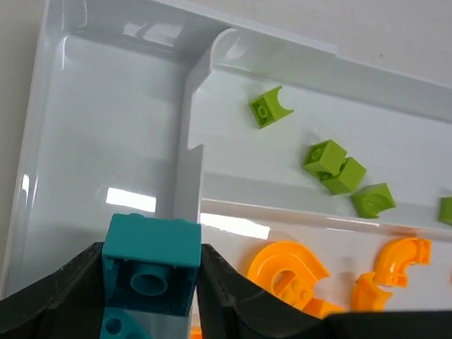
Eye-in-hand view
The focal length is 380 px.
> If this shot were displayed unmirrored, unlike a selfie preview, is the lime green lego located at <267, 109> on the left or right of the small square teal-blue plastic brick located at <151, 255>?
Right
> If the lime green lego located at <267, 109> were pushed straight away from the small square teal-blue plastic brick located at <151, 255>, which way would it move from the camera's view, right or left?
Right
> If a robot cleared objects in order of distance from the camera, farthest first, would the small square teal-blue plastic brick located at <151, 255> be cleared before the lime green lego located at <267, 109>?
No
